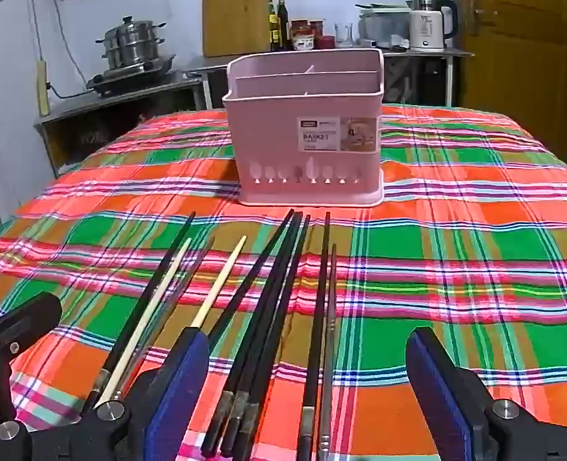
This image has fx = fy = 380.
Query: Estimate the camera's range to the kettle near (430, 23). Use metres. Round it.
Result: 1.27 metres.
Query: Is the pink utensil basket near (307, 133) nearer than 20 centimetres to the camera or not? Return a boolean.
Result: False
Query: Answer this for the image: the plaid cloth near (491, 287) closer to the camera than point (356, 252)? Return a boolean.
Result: True
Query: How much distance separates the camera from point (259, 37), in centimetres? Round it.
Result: 161 centimetres.
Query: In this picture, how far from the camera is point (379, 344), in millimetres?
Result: 217 millimetres.
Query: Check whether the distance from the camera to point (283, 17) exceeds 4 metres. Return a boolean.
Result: False
